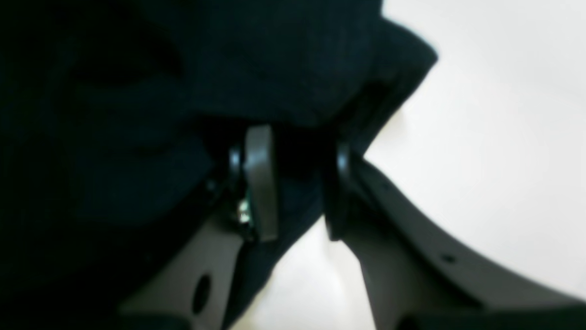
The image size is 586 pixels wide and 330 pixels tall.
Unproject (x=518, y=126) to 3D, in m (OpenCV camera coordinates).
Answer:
(0.107, -0.018, 0.125)

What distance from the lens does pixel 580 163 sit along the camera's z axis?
0.452ft

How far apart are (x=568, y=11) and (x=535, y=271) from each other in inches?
5.37

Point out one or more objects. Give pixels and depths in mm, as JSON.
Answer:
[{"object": "bare table", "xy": [499, 112], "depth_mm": 122}]

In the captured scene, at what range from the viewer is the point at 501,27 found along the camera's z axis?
0.115m

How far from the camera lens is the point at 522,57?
0.387 ft

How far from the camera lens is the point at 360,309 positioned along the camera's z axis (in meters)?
0.133

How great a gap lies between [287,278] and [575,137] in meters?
0.161

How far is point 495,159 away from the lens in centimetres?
12.7

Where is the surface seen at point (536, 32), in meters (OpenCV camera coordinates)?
(0.108, -0.059, 0.116)

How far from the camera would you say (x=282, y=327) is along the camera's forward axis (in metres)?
0.127

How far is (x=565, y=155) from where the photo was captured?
0.134 m

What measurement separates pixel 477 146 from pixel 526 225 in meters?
0.059

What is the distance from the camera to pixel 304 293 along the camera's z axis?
0.410 feet

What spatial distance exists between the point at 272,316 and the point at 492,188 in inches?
4.84
